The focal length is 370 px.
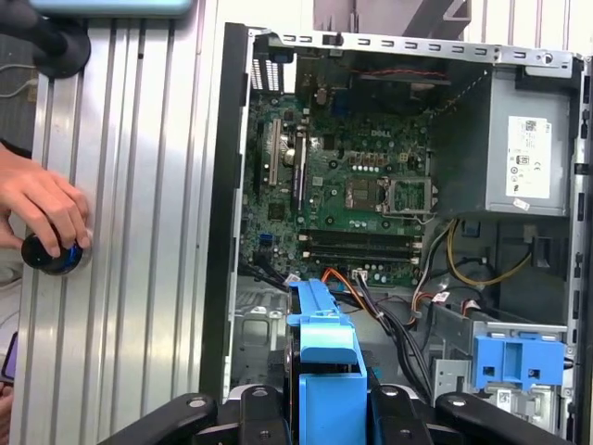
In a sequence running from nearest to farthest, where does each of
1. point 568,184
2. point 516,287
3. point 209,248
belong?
1. point 209,248
2. point 568,184
3. point 516,287

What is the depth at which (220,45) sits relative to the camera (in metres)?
0.511

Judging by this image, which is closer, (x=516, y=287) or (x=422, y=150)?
(x=516, y=287)

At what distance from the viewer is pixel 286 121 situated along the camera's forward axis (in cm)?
48.8

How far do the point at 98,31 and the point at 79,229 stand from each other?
0.916 ft

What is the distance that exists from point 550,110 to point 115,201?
1.712ft

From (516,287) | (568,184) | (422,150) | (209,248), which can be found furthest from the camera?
(422,150)

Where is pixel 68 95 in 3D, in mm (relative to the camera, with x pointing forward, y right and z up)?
(504, -313, 182)

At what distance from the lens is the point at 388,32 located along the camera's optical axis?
1.660 ft

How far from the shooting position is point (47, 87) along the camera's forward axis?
19.85 inches

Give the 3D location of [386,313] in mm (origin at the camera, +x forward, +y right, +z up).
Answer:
(433, 109, -103)

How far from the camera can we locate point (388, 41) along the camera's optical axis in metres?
0.336

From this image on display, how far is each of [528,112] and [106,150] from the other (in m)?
0.511

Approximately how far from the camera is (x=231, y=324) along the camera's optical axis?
33.1cm

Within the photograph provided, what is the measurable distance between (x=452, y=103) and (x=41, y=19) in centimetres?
51.4

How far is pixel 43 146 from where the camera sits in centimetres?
50.2

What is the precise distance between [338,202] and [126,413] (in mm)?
405

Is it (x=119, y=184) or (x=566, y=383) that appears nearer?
(x=566, y=383)

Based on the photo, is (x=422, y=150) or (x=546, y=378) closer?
(x=546, y=378)

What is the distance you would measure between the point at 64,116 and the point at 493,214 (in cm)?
55.6

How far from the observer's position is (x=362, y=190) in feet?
1.596

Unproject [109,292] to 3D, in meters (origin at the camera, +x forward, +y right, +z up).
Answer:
(0.497, -0.251, -0.089)

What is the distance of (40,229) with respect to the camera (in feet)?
1.388
